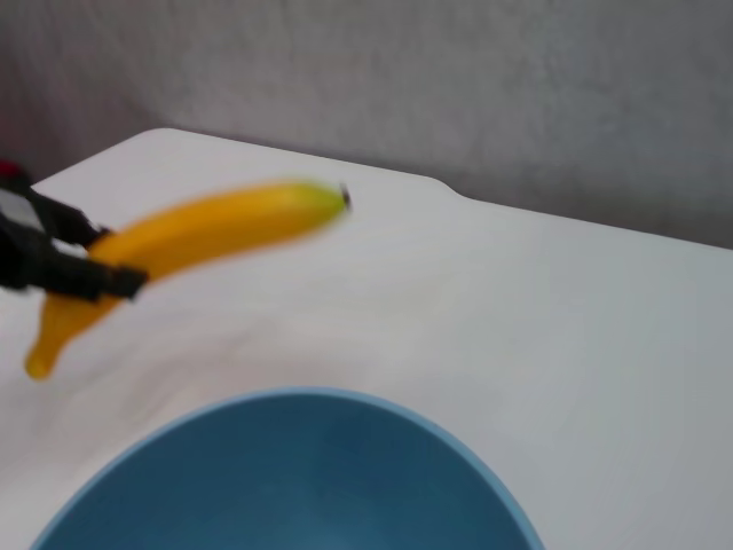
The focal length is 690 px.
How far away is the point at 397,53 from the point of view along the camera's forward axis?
0.62 meters

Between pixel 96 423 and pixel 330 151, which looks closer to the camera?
pixel 96 423

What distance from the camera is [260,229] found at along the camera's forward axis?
1.106 feet

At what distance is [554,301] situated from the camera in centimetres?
47.1

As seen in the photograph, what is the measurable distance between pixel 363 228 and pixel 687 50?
0.892ft

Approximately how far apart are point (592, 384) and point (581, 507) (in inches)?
3.41

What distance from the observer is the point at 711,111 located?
49.1 cm

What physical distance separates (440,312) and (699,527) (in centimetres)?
20.8

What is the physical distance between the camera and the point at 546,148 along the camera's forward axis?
58.0 centimetres

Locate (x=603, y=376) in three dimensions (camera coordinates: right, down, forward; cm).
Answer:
(13.4, 5.8, 40.7)

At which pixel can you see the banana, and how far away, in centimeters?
(196, 235), 33.7 centimeters

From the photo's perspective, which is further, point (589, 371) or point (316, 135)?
point (316, 135)

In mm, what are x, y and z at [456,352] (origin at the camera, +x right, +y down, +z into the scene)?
(52, 48, 439)

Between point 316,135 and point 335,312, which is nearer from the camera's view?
point 335,312

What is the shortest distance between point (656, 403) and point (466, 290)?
0.15 meters

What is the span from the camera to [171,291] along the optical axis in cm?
53.5

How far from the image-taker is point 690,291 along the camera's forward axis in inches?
18.30

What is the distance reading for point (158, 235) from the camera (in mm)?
339
